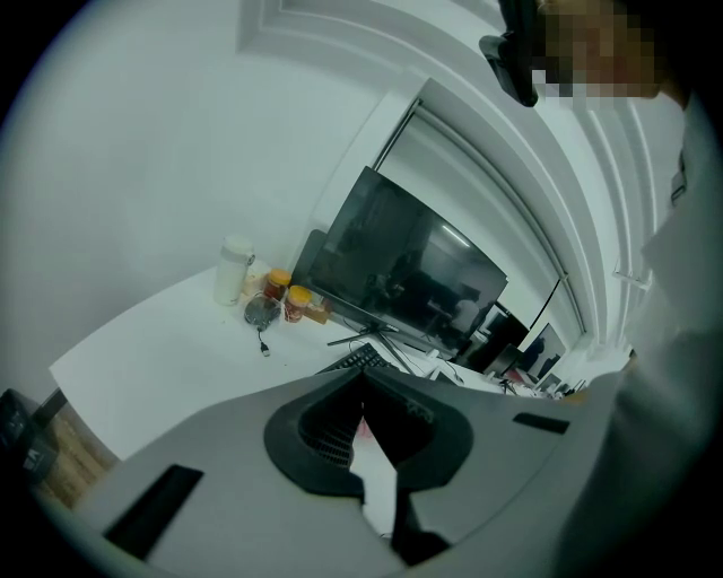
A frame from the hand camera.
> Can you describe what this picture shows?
A fisheye view over a gripper shows a white desk with a large dark screen, a keyboard, a white bottle and two orange-lidded jars, with a person partly visible at the upper right.
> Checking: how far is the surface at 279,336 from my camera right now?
Around 0.401 m.
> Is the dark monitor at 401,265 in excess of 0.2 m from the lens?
Yes.
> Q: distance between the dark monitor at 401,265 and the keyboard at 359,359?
Around 0.282 m.
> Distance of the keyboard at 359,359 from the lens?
Around 0.433 m.
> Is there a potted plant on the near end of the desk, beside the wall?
No, there isn't.
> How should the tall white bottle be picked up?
Grip it firmly around the middle of its body and keep it upright while lifting.
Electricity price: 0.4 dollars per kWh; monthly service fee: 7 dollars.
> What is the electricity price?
0.4 dollars per kWh
